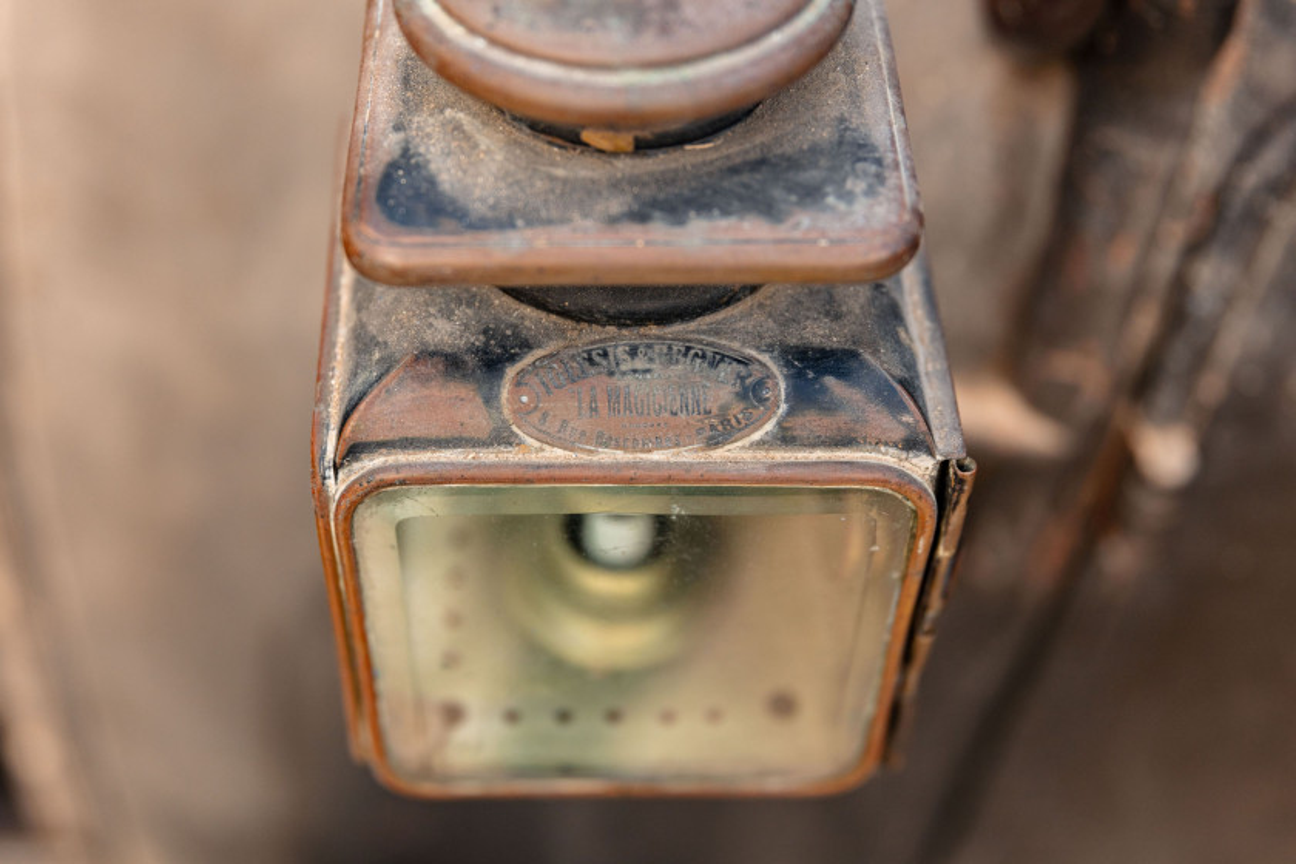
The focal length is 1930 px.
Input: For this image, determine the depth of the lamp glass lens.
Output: about 14.1 inches
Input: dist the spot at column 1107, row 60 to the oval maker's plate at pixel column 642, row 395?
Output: about 7.4 inches
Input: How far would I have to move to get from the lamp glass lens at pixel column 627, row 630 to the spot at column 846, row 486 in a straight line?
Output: about 2.5 inches
